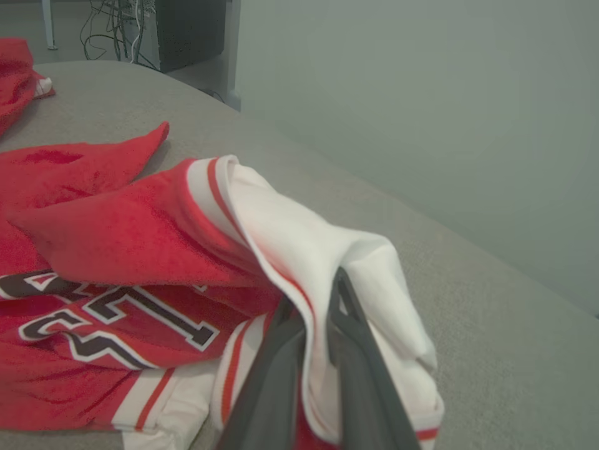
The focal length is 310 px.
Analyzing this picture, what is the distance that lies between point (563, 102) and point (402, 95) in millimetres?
246

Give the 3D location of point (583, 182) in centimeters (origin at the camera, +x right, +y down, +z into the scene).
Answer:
(44.4, -6.7, 45.4)

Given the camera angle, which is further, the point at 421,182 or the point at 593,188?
the point at 421,182

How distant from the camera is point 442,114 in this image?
21.20 inches

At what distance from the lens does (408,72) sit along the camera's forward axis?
1.788ft

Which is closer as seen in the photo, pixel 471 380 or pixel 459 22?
pixel 471 380

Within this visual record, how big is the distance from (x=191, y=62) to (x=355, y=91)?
107.1 centimetres

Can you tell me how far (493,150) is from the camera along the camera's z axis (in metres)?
0.513

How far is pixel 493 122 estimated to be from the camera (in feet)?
1.633

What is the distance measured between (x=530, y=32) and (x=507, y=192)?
23.9cm

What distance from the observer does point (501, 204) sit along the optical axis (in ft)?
1.764

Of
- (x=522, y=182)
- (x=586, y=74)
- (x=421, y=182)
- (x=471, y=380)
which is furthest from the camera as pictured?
(x=421, y=182)

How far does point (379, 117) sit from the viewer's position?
608mm

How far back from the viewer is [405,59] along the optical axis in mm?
539

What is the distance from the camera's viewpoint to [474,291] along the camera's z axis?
0.320 meters

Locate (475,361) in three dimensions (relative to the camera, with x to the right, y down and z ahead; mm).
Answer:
(152, 118, 248)

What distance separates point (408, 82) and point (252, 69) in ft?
1.220

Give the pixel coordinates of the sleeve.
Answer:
[315,250]
